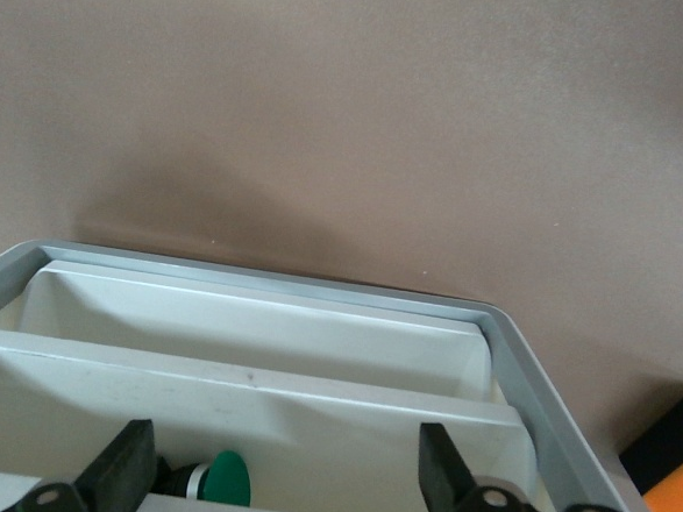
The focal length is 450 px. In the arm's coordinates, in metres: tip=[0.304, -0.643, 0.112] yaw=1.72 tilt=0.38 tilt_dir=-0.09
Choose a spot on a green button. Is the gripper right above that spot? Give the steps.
Green button: at (225, 480)
Where the gripper would land: (297, 392)
Gap right in the picture ≈ -0.034 m
Gap up in the picture ≈ -0.043 m
Picture right, in the arm's axes = (cos(yaw), sin(yaw)) = (cos(1.72), sin(1.72)) = (-0.149, 0.989)
Picture up, in the arm's axes = (-sin(yaw), cos(yaw)) = (-0.989, -0.149)
Move = gap right * picture right + gap up * picture up = -0.034 * (-0.149, 0.989) + (-0.043) * (-0.989, -0.149) = (0.048, -0.027) m
Goal = tip + move = (0.304, -0.643) + (0.048, -0.027) = (0.352, -0.670) m
Distance to move = sqrt(0.048^2 + (-0.027)^2) = 0.055 m
Lined up (within 0.02 m)? 0.055 >= 0.02, so no
